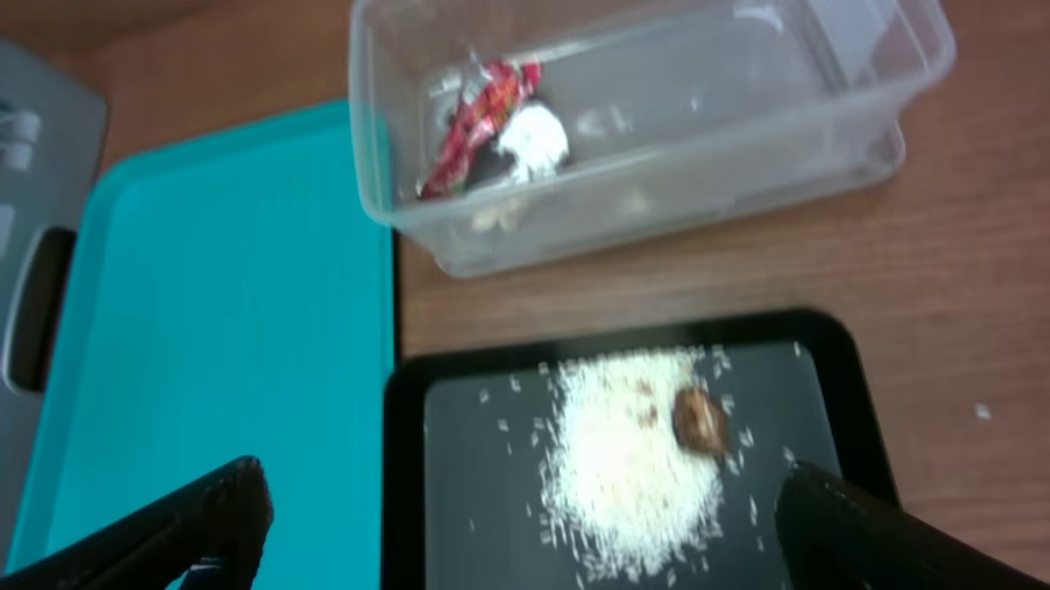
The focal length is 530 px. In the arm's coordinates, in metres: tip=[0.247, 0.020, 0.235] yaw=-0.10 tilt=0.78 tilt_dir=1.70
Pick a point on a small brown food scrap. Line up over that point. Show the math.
Small brown food scrap: at (701, 420)
Spot straight below the gripper: (607, 478)
Gap right in the picture ≈ 0.054 m
Gap up in the picture ≈ 0.032 m
Picture right, in the arm's axes = (cos(yaw), sin(yaw)) = (cos(-0.10), sin(-0.10)) = (0.995, -0.100)
Picture up, in the arm's axes = (-sin(yaw), cos(yaw)) = (0.100, 0.995)
Move = gap right · picture right + gap up · picture up = 0.054 · (0.995, -0.100) + 0.032 · (0.100, 0.995) = (0.057, 0.026) m
New position = tip + move = (0.247, 0.020) + (0.057, 0.026) = (0.304, 0.046) m
Distance to move = √(0.057² + 0.026²) = 0.063 m
Already lined up (within 0.02 m)? 0.063 ≥ 0.02, so no
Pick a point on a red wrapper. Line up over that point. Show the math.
Red wrapper: at (486, 108)
Spot straight below the gripper: (607, 478)
Gap right in the picture ≈ -0.077 m
Gap up in the picture ≈ 0.257 m
Picture right, in the arm's axes = (cos(yaw), sin(yaw)) = (cos(-0.10), sin(-0.10)) = (0.995, -0.100)
Picture up, in the arm's axes = (-sin(yaw), cos(yaw)) = (0.100, 0.995)
Move = gap right · picture right + gap up · picture up = -0.077 · (0.995, -0.100) + 0.257 · (0.100, 0.995) = (-0.051, 0.263) m
New position = tip + move = (0.247, 0.020) + (-0.051, 0.263) = (0.196, 0.283) m
Distance to move = √((-0.051)² + 0.263²) = 0.268 m
Already lined up (within 0.02 m)? 0.268 ≥ 0.02, so no
